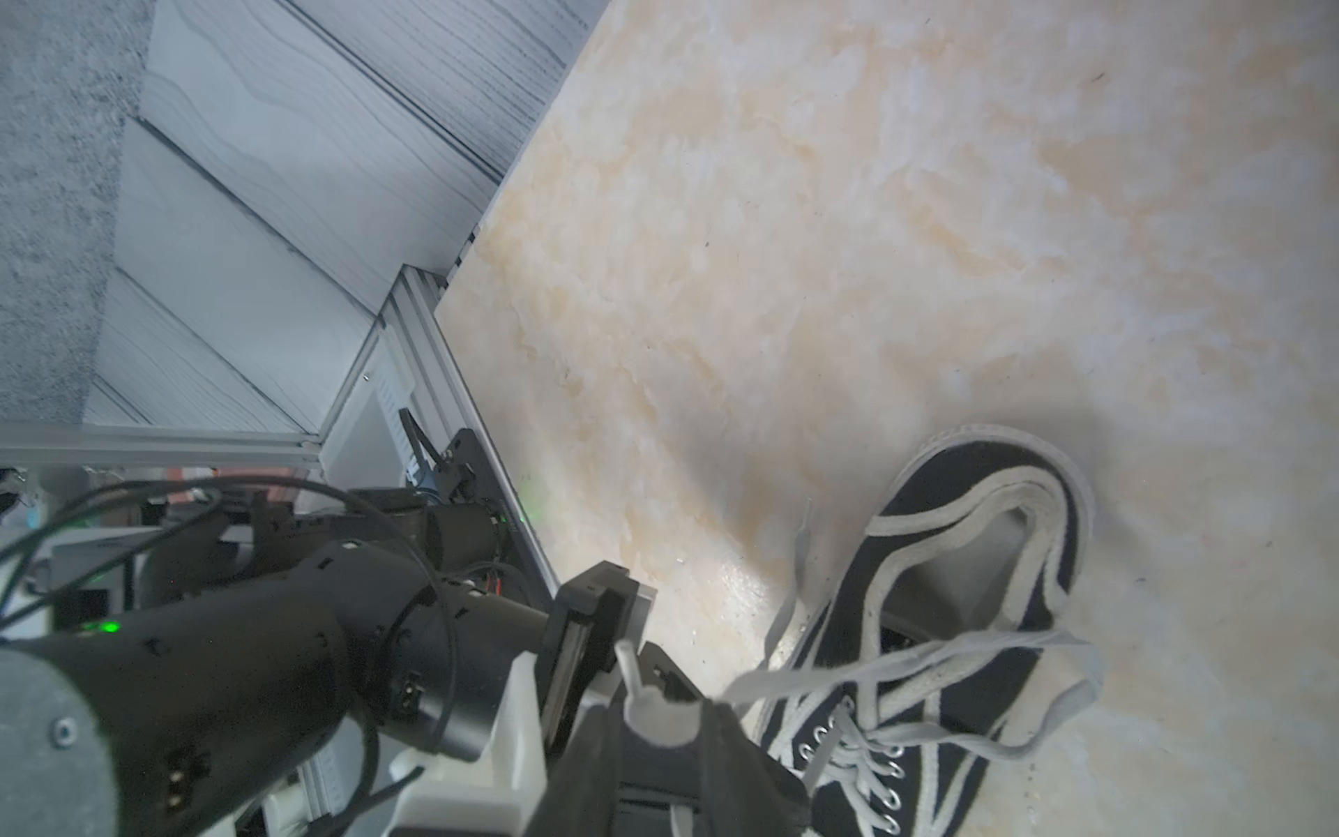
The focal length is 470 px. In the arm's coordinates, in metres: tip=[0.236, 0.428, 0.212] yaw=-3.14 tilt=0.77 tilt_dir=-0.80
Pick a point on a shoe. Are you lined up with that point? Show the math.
Shoe: pixel (895, 690)
Going straight down, the gripper lands at: (663, 712)
Gap right in the image ≈ 0.025 m
Gap up in the image ≈ -0.032 m, ignoring height (the point only appears above the landing spot because of the viewpoint)
Image right, in the arm's axes = (cos(yaw), sin(yaw)) = (cos(-3.14), sin(-3.14)) = (-1.000, -0.002)
Image up, in the arm's axes = (-sin(yaw), cos(yaw)) = (0.002, -1.000)
Move = gap right × image right + gap up × image up = 0.025 × (-1.000, -0.002) + (-0.032) × (0.002, -1.000) = (-0.025, 0.032) m
Goal = tip + move = (0.236, 0.428) + (-0.025, 0.032) = (0.211, 0.460) m
Distance to move = √((-0.025)² + 0.032²) = 0.041 m
Lined up (within 0.02 m)? 0.041 ≥ 0.02, so no
